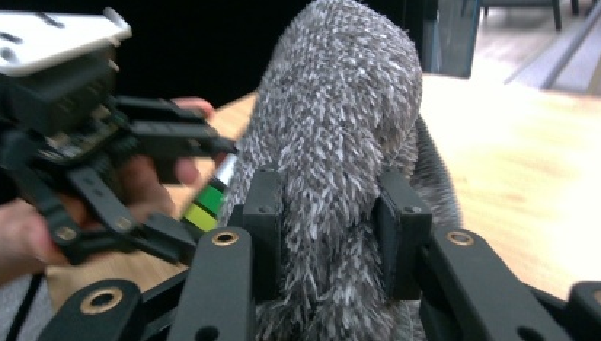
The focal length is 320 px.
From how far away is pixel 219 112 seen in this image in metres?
0.57

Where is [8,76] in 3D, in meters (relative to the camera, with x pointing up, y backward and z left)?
(0.040, -0.131, 0.123)

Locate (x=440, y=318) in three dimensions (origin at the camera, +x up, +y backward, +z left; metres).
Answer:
(-0.031, -0.066, -0.029)

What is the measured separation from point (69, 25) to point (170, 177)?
104 millimetres

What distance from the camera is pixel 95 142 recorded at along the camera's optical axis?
0.17 metres

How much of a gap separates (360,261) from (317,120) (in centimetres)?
4.0

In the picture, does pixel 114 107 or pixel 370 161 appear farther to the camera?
pixel 114 107

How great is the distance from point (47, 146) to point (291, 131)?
141 millimetres

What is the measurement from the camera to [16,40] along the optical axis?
0.13 meters

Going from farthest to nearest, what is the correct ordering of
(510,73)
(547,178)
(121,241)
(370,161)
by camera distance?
(510,73) > (547,178) > (121,241) > (370,161)

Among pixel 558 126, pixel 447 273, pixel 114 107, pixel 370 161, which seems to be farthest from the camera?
pixel 558 126

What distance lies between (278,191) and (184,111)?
161 mm

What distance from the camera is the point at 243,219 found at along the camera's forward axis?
73 millimetres

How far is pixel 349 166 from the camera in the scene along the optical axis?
8.4 cm

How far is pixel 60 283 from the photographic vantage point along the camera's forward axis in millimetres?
293

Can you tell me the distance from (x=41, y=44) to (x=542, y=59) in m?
2.71

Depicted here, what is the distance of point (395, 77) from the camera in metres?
0.10

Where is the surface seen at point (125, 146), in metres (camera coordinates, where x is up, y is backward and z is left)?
(0.014, -0.180, 0.100)

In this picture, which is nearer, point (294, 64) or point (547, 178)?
point (294, 64)

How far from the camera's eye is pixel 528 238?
253mm

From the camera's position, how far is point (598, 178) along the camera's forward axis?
29.4 centimetres

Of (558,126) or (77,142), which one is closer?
(77,142)

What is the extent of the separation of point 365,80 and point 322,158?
2.9 cm
